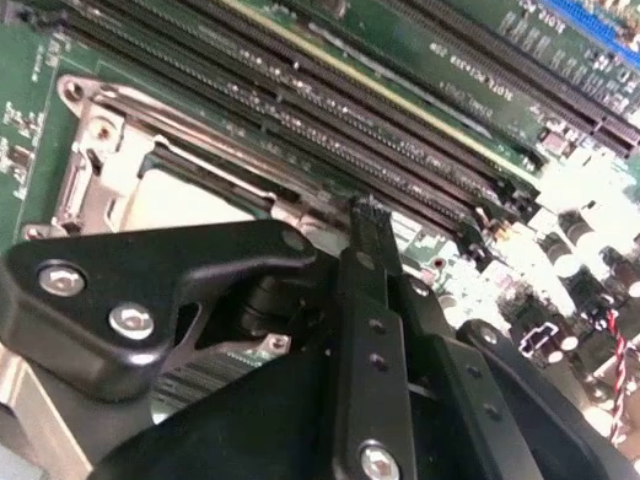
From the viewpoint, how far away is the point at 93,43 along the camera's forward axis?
132mm

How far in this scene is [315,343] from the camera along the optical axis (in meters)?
0.101

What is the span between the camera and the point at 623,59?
13.0 cm

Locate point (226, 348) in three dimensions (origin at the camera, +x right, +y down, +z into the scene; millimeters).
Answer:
(-21, 24, 107)

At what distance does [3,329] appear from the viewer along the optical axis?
0.071 meters

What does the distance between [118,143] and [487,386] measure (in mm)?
120

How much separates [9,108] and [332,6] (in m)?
0.101

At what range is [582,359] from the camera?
0.574 feet

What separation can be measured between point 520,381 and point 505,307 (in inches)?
2.85

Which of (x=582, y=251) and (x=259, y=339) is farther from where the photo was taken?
(x=582, y=251)

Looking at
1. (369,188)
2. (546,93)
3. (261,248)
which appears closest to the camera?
(261,248)

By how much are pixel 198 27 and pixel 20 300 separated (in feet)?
0.295

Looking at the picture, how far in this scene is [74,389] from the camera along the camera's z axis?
7.0 cm

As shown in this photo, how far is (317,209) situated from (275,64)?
0.045 metres

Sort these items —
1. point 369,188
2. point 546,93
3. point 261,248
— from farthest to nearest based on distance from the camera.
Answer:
point 369,188 → point 546,93 → point 261,248

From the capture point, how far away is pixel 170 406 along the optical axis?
0.674 ft

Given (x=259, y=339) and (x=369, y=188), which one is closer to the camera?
(x=259, y=339)

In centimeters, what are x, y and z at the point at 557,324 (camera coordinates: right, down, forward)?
(8.1, 2.9, 16.4)

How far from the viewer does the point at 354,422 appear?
0.069 m

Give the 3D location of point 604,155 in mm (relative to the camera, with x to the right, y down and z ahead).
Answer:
(85, -25, 145)

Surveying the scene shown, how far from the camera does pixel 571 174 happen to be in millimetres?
148

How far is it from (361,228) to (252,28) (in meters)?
0.063
